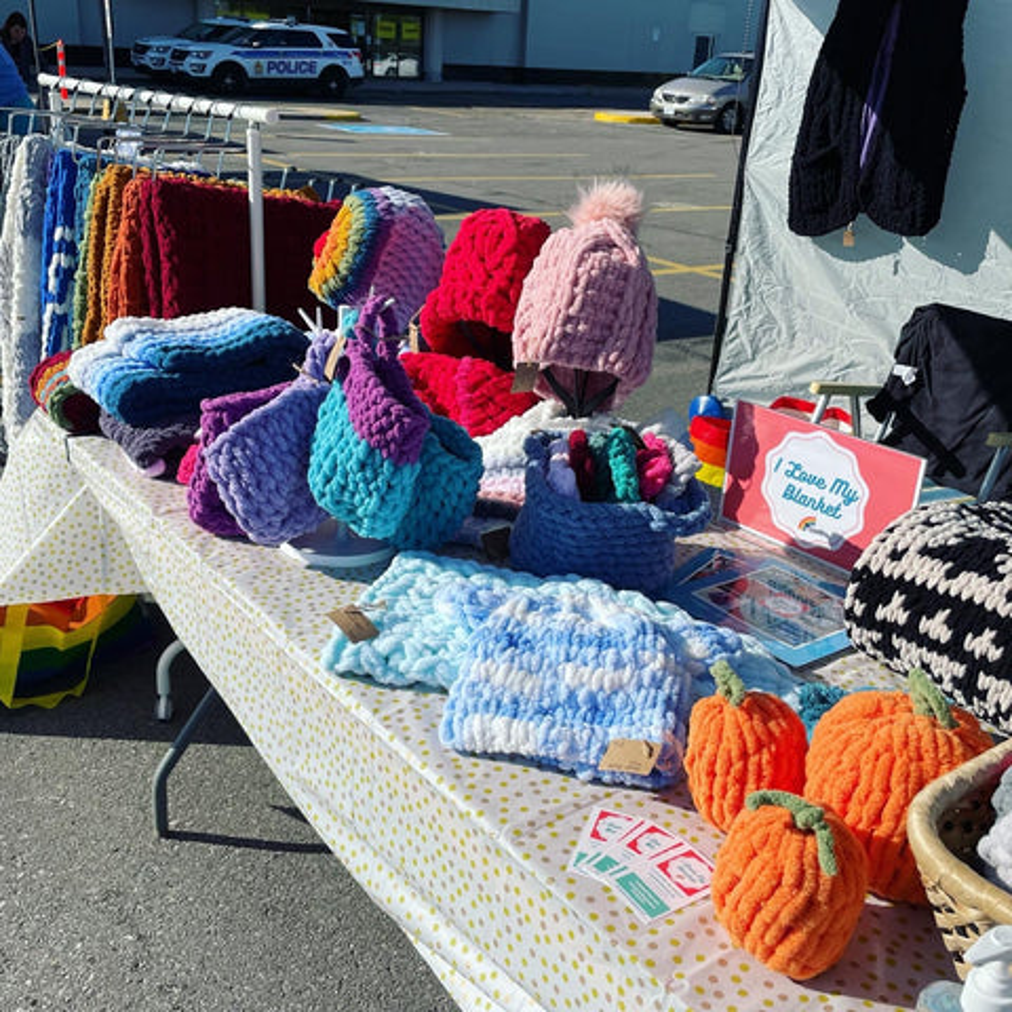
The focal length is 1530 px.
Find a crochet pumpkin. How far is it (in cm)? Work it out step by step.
Location: (888, 770)
Endpoints: (871, 890), (913, 669)
Size in pixels = √((913 − 871)² + (890 − 669)²) = 225 px
Actual size ≈ 21.6 cm
Depth = focal length × actual size / size in pixels = 1530 × 21.6 / 225 = 146.9 cm
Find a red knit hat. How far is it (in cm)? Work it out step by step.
Location: (481, 285)
Endpoints: (454, 355), (513, 211)
Size in pixels = √((513 − 454)² + (355 − 211)²) = 156 px
Actual size ≈ 23.9 cm
Depth = focal length × actual size / size in pixels = 1530 × 23.9 / 156 = 234.4 cm
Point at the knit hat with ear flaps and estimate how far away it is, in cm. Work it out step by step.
Location: (591, 304)
Endpoints: (578, 412), (608, 182)
Size in pixels = √((608 − 578)² + (412 − 182)²) = 232 px
Actual size ≈ 31.9 cm
Depth = focal length × actual size / size in pixels = 1530 × 31.9 / 232 = 210.4 cm
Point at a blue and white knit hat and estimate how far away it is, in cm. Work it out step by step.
Location: (570, 686)
Endpoints: (460, 675), (690, 698)
Size in pixels = √((690 − 460)² + (698 − 675)²) = 231 px
Actual size ≈ 24.6 cm
Depth = focal length × actual size / size in pixels = 1530 × 24.6 / 231 = 162.9 cm
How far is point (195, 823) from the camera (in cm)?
239.8
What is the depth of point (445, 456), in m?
1.913
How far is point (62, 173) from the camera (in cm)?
276.0
